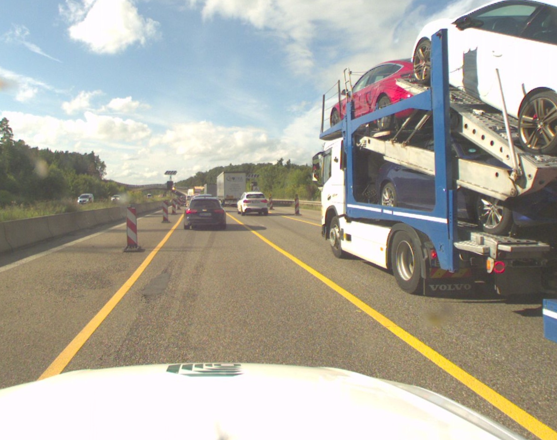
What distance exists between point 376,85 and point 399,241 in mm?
3301

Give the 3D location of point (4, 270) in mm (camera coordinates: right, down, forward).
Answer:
(-5690, 1056, 8640)

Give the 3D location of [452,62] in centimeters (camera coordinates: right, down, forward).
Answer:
(199, -186, 577)

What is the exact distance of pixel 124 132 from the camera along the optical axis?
38.8 ft

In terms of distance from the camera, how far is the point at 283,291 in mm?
7256

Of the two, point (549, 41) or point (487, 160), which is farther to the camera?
point (487, 160)

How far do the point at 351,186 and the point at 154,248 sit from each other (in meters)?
5.91

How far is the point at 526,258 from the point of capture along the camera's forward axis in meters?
5.47

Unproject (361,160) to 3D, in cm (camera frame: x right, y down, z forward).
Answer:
(163, -126, 999)

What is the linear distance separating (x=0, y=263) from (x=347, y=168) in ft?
26.0

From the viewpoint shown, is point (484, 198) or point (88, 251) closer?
point (484, 198)

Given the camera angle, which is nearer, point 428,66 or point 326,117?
point 428,66

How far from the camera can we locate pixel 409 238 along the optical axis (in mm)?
7251

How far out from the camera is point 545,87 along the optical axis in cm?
509

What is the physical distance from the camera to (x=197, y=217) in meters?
18.6

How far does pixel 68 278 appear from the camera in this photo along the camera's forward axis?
8026mm

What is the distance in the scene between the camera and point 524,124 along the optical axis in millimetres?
5522

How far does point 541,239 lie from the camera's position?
562 cm

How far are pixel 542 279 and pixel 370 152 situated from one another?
169 inches

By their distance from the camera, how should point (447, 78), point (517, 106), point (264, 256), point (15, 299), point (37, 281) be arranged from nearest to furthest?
point (517, 106) → point (15, 299) → point (447, 78) → point (37, 281) → point (264, 256)

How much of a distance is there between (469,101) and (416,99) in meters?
0.79

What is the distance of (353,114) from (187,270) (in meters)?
4.47

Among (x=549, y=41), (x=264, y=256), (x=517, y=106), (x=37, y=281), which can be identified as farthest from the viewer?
(x=264, y=256)
